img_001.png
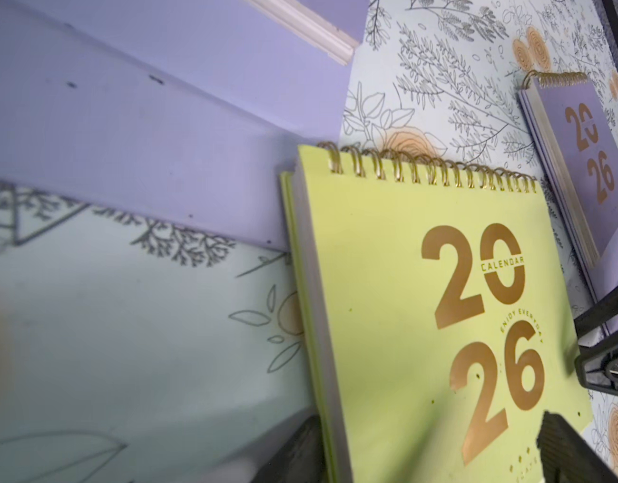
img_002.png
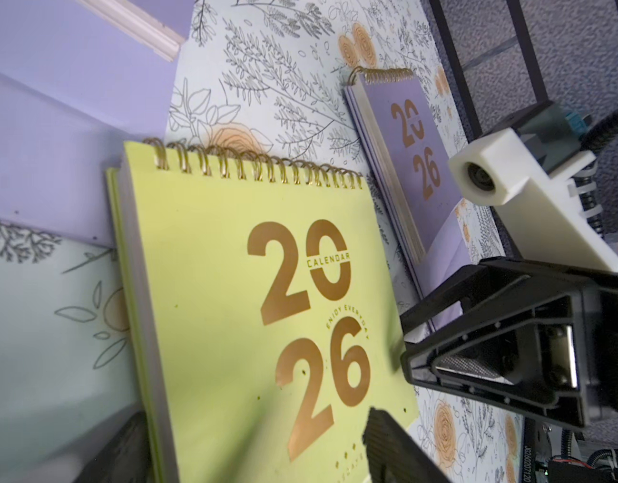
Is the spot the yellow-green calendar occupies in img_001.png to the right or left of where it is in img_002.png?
Right.
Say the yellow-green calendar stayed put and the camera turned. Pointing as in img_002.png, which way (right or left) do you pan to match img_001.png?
Left.
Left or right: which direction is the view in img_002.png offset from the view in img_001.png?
Right.
